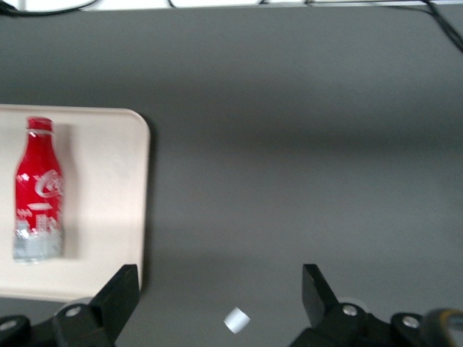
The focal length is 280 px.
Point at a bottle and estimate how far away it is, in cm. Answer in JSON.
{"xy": [37, 242], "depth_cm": 36.2}
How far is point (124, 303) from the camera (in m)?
0.122
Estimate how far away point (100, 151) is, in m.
0.397
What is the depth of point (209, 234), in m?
0.384
